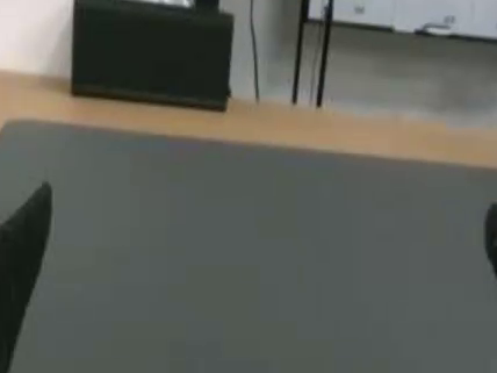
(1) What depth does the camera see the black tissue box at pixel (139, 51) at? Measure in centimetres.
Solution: About 72.1 centimetres.
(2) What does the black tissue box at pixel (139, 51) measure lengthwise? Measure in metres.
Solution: About 0.199 metres.
